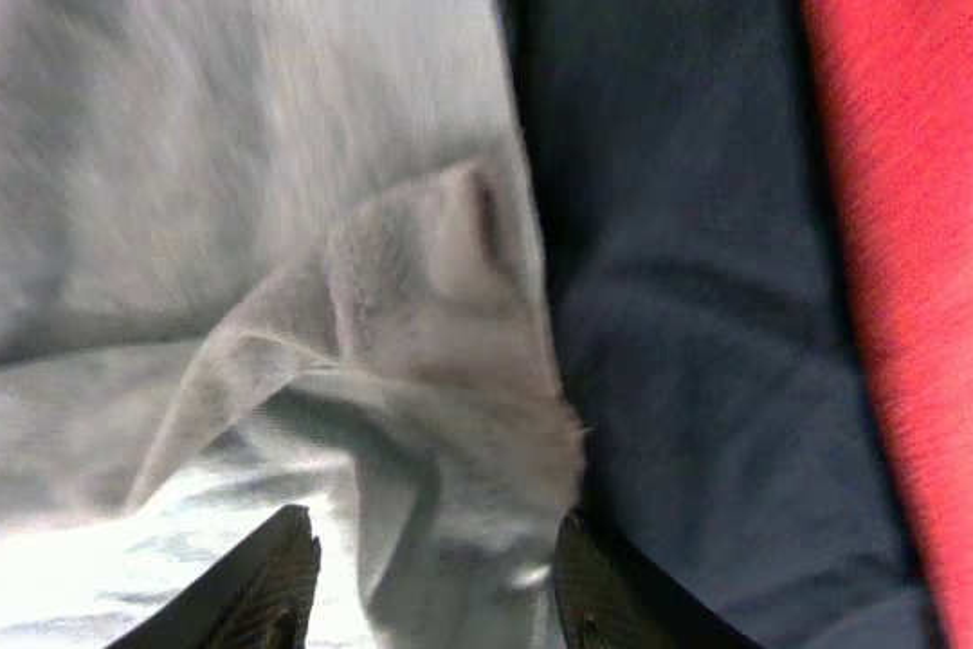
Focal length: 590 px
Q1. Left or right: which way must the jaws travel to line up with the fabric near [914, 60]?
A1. right

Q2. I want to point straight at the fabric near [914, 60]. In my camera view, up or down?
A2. up

